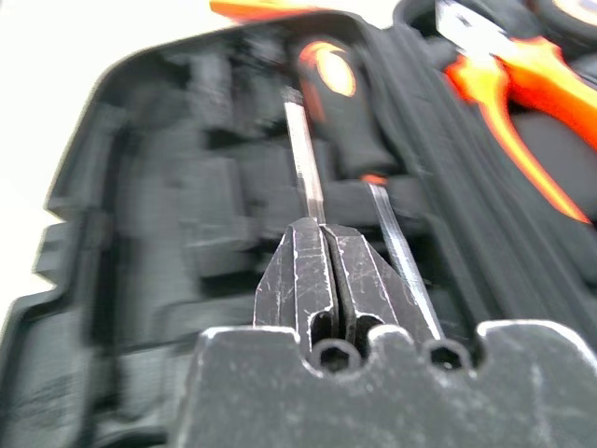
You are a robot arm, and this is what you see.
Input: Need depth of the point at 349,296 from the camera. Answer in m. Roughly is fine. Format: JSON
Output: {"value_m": 0.06}
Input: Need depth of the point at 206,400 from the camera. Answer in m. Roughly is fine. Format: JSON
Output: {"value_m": 0.04}
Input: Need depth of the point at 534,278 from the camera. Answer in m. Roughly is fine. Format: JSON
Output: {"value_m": 0.10}
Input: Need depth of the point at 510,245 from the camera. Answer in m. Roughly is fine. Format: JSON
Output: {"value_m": 0.11}
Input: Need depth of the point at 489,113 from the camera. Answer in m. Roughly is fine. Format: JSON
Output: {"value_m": 0.14}
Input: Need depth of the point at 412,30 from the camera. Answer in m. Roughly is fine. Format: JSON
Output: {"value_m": 0.18}
